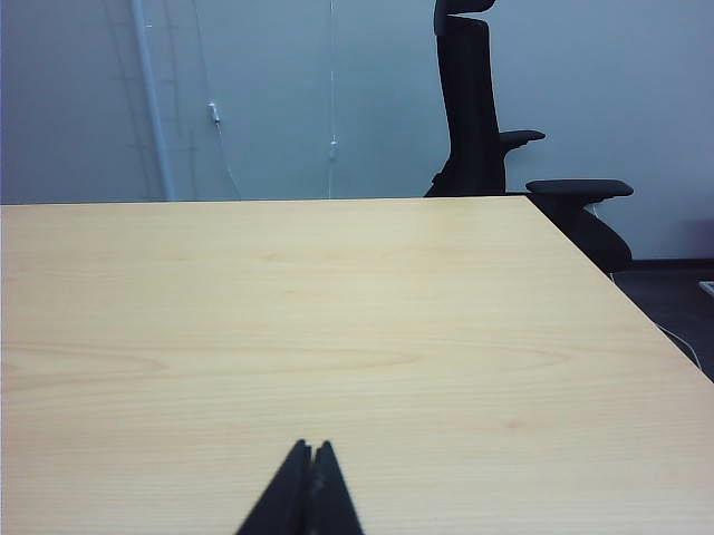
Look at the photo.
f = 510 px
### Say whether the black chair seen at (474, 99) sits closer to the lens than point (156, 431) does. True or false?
false

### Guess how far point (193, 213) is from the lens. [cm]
Around 69 centimeters.

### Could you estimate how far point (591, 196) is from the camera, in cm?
That's 124 centimeters.

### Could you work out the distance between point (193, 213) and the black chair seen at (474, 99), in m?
I'd say 0.82 meters.

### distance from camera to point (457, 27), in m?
Depth: 1.21 meters.

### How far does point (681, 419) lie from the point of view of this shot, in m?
It's about 0.34 meters away.

